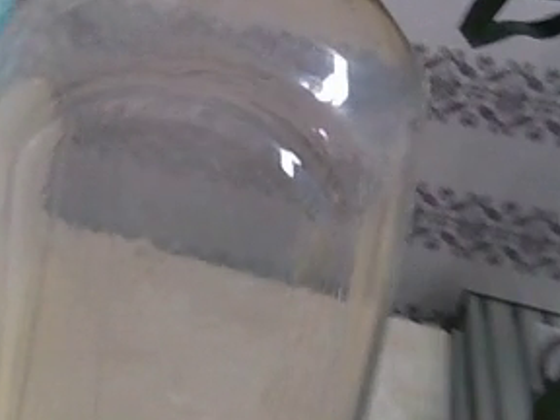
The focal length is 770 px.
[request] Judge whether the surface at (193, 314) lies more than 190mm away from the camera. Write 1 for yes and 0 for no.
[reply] 0
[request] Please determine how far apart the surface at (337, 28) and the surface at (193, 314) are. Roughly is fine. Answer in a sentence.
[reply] The segment joining the surface at (337, 28) and the surface at (193, 314) has a length of 41mm.
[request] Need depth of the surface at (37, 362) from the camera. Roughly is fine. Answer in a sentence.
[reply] Relative to the camera, the surface at (37, 362) sits at a depth of 101mm.
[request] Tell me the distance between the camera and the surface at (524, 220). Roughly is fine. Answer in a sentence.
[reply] The distance between the lens and the surface at (524, 220) is 761mm.
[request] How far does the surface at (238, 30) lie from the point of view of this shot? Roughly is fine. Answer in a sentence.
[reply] In camera coordinates, the surface at (238, 30) has a depth of 91mm.
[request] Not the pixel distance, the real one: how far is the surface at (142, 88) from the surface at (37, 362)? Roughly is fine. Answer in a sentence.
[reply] The segment joining the surface at (142, 88) and the surface at (37, 362) has a length of 40mm.
